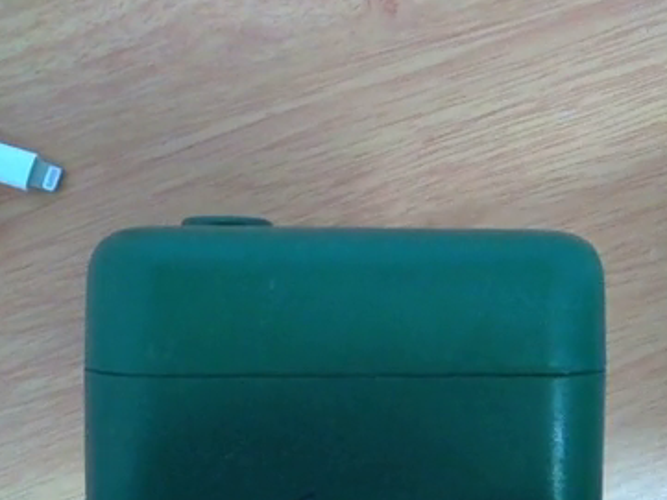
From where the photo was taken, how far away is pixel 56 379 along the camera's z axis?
0.17m

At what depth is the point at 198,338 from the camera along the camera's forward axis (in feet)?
0.23

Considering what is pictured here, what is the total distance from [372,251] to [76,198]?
0.409 feet

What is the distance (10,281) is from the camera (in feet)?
0.58

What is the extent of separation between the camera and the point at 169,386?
71 mm

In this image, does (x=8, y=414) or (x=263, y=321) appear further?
(x=8, y=414)

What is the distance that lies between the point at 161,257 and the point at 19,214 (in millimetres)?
121

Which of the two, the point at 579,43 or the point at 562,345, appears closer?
the point at 562,345

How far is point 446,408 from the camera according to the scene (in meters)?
0.07

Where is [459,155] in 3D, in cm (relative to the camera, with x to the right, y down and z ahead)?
(3.0, -2.3, 17.6)

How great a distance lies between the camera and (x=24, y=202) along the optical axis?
0.584 ft

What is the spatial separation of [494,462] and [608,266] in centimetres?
11.5

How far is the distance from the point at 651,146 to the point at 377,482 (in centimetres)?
13.5

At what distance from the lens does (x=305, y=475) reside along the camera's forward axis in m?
0.07

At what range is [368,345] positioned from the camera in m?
0.07

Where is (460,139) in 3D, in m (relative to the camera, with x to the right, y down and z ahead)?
(0.031, -0.027, 0.176)

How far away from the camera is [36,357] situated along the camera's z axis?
175mm

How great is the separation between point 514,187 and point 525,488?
0.11 meters

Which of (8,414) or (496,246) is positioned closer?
(496,246)

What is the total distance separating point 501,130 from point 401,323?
0.379 ft

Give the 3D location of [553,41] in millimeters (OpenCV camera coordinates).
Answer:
(53, -50, 177)
